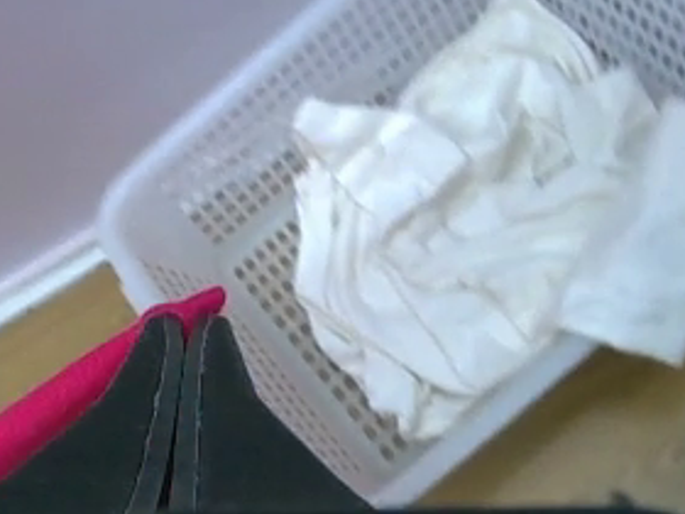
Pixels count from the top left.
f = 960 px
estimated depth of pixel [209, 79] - 647 mm
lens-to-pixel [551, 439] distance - 570 mm
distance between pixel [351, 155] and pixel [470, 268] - 109 mm
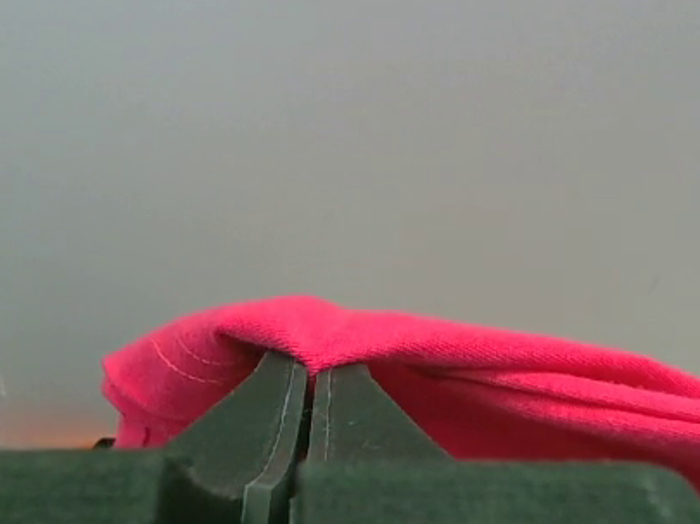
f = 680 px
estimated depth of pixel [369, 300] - 630 mm
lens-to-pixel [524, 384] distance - 139 mm
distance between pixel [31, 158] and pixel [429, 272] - 348 mm
